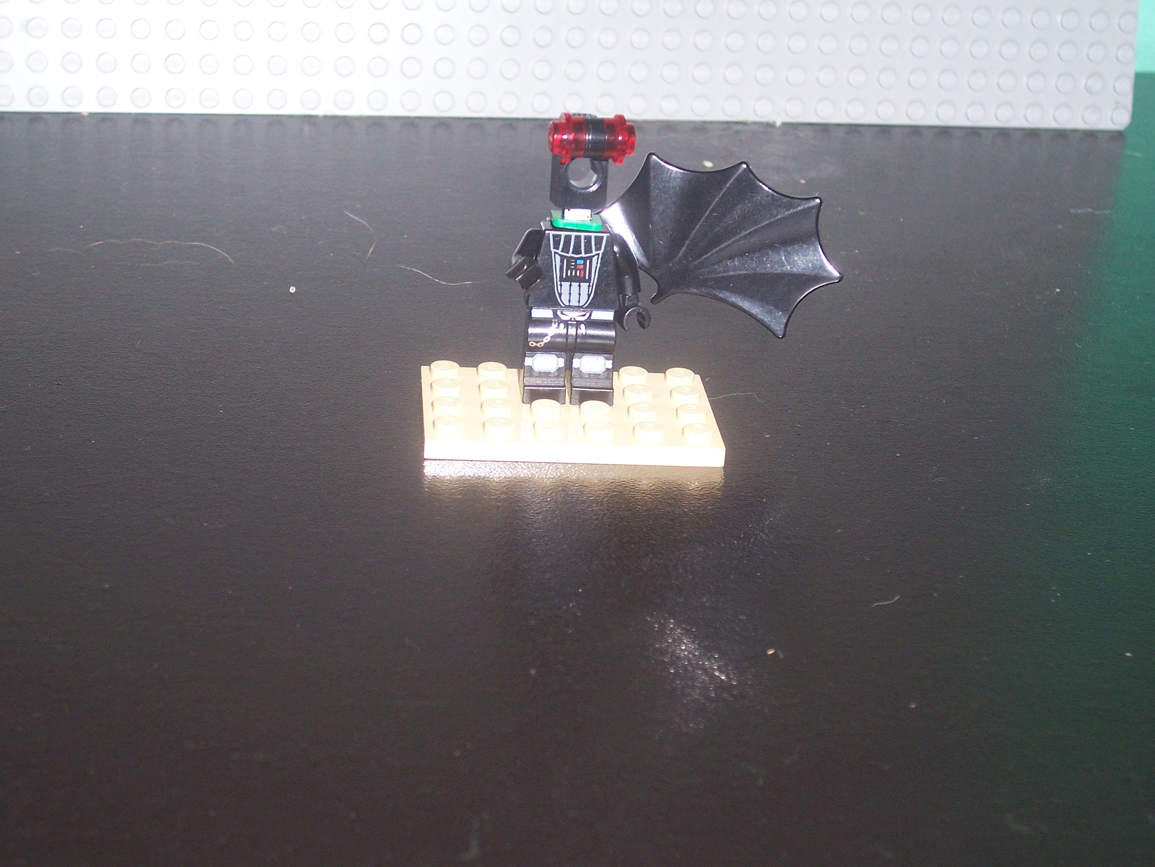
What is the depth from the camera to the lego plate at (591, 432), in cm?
36.3
